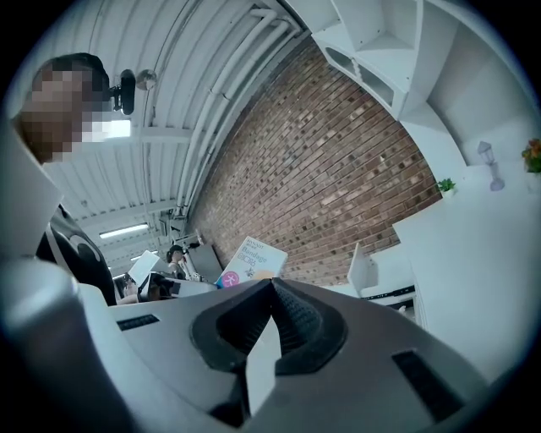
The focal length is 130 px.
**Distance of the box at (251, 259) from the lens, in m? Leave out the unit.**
0.22

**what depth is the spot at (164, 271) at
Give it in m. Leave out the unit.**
0.20

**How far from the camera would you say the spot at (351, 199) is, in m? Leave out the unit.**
0.85

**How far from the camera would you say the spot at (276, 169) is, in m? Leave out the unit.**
1.22

